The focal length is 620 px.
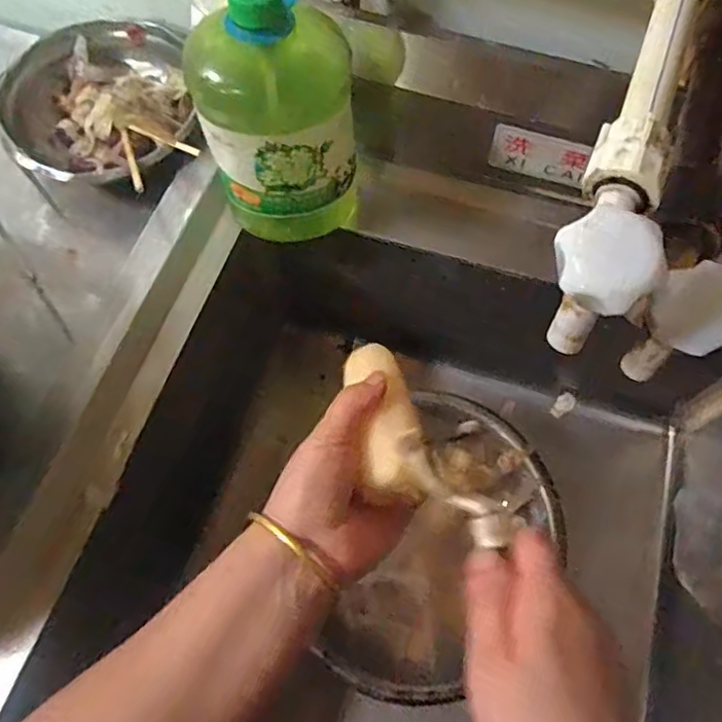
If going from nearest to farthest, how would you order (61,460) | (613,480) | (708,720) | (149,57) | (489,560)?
(489,560) < (61,460) < (708,720) < (149,57) < (613,480)

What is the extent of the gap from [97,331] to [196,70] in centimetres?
24.1

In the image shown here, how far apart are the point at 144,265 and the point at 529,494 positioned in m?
0.427

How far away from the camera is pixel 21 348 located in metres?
0.535

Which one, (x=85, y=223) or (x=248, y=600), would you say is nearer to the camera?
(x=248, y=600)

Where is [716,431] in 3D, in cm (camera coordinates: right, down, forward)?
(37.5, 7.2, 63.8)

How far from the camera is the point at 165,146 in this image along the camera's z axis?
57.3 centimetres

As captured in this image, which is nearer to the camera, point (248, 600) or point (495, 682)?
point (495, 682)

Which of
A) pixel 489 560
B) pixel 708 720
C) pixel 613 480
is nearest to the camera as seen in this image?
pixel 489 560

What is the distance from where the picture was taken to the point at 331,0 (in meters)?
0.497

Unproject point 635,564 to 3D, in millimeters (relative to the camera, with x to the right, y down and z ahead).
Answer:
(304, 220, 693)

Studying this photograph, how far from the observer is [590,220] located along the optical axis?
0.803 feet

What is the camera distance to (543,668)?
0.293 metres

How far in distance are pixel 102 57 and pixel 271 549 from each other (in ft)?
1.852

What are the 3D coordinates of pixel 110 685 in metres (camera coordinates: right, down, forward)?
(-0.111, 0.143, 0.306)

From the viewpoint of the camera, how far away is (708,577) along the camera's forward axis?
1.724ft

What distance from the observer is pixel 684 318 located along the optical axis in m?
0.291

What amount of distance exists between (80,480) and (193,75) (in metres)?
0.304

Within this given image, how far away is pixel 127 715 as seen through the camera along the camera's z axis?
29.9cm

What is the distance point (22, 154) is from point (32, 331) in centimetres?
17.2

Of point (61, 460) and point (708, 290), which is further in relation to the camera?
point (61, 460)

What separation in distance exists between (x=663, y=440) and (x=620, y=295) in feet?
1.799

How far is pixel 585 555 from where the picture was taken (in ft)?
2.387
